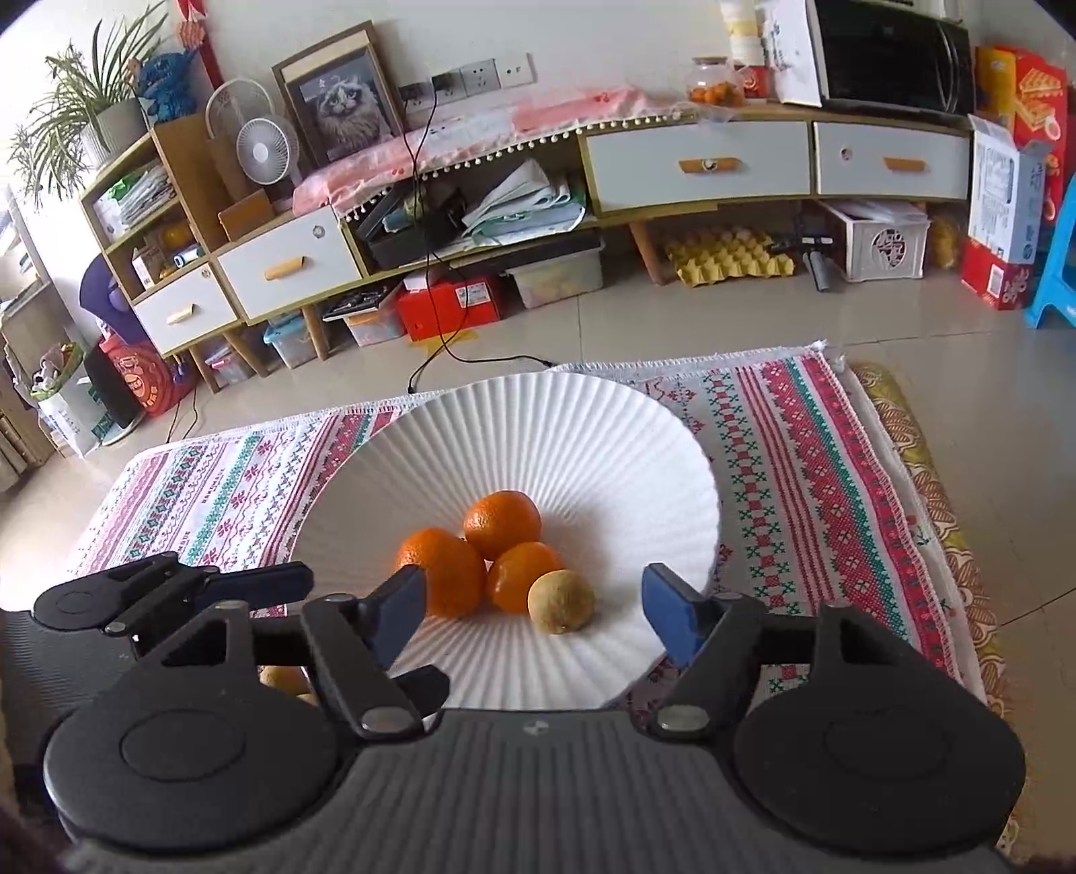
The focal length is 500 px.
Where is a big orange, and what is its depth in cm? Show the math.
Position in the image: (454, 569)
Opposite edges: (417, 531), (472, 612)
Span in the image = √((472 - 417)² + (612 - 531)²) = 98 px
True span ≈ 4.3 cm
Distance = focal length · true span / span in the image = 500 · 4.3 / 98 = 21.9 cm
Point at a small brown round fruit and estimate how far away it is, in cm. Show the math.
Position in the image: (558, 599)
Opposite edges: (528, 608), (593, 594)
Span in the image = √((593 - 528)² + (608 - 594)²) = 66 px
True span ≈ 2.7 cm
Distance = focal length · true span / span in the image = 500 · 2.7 / 66 = 20.5 cm
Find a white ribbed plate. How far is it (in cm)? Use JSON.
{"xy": [622, 487], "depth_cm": 24.3}
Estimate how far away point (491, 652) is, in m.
0.20
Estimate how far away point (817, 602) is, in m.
0.19
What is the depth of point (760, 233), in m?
1.11
